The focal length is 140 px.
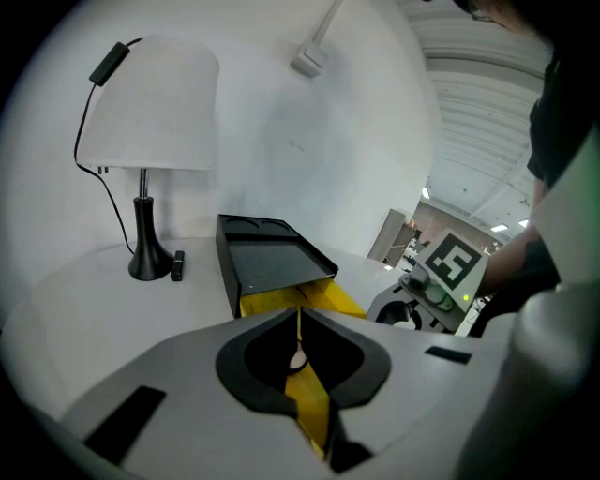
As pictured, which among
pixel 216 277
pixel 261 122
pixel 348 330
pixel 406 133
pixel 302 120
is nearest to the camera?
pixel 348 330

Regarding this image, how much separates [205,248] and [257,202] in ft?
0.64

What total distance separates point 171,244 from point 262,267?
26.4 centimetres

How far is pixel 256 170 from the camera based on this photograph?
35.8cm

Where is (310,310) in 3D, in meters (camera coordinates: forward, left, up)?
(0.100, -0.009, -0.055)

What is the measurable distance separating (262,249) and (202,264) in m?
0.14

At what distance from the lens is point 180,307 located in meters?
0.17

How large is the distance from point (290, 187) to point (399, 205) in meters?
1.12

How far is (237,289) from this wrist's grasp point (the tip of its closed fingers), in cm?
10.3

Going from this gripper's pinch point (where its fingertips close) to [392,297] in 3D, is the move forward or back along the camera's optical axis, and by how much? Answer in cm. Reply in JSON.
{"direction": "forward", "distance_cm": 6.3}

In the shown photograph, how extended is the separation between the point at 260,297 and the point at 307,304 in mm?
95

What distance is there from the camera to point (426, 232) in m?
4.09

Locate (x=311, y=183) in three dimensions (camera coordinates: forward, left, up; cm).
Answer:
(48.0, -4.6, 19.9)

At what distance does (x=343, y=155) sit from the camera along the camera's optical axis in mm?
494

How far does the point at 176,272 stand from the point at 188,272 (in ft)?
0.11

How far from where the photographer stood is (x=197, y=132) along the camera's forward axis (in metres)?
0.13

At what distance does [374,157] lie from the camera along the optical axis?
59.9 cm

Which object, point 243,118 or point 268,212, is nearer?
point 243,118

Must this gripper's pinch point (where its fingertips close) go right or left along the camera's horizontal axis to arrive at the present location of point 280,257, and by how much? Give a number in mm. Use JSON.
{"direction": "left", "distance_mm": 45}

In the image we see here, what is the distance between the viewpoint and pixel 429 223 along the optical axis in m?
4.00

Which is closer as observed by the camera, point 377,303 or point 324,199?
point 377,303

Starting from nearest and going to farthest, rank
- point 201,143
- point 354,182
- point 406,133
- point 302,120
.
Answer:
1. point 201,143
2. point 302,120
3. point 354,182
4. point 406,133

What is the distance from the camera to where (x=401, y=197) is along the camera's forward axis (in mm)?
1026

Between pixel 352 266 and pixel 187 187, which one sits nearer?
pixel 187 187

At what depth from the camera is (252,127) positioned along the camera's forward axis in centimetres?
29.6

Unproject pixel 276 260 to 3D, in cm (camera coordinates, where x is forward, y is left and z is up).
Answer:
(27.4, 4.5, -4.1)

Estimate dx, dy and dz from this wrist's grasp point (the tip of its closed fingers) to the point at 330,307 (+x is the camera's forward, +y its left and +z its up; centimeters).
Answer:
(16.7, -5.9, -9.0)
